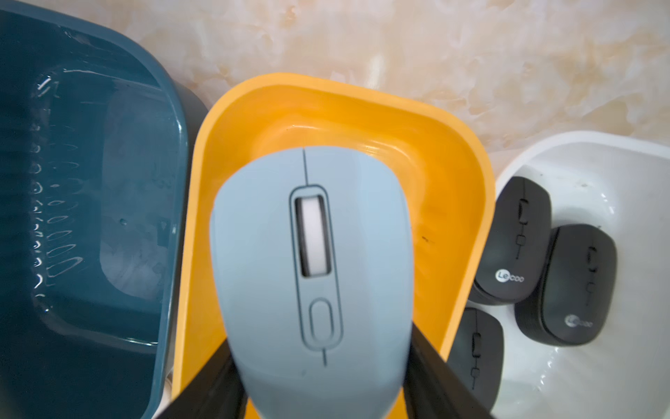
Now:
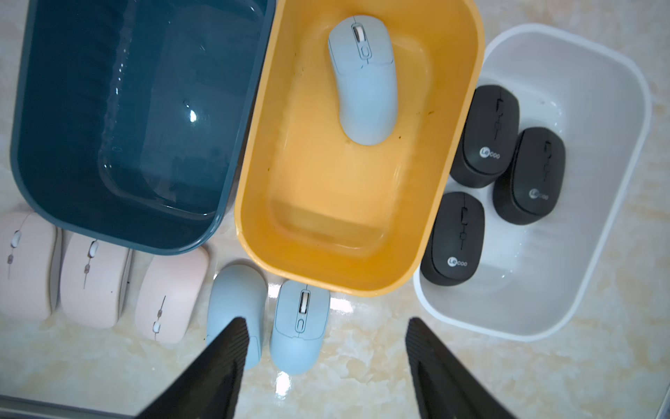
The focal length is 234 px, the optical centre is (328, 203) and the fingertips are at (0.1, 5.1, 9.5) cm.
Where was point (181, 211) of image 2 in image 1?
[136, 343]
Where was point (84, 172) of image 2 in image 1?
[18, 315]
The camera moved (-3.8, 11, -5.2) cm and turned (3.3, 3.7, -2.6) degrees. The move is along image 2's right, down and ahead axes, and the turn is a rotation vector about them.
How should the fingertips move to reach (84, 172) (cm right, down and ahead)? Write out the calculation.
In image 1: (18, 315)
Lens distortion: small
With the camera's turn undone = (18, 315) rotated by (-3.3, -3.7, 2.6) degrees = (-44, 328)
Disparity in y = 328 - 172 = 156 px
Pixels from centre = 328 - 203 = 125 px
Depth = (focal length * move down - pixels from centre * move ahead) / disparity = (234 * 11 - 125 * (-5.2)) / 156 = (2574 - (-650)) / 156 = 3224 / 156 = 20.7 cm
Right of the camera ~ -21.6 cm
Down from the camera ~ -2.5 cm
Offset = (right, down, depth) - fingertips = (-21.6, -2.5, 20.7) - (0.1, 5.1, 9.5) = (-21.7, -7.6, 11.2) cm
If I closed now, would that point be between the fingertips? no
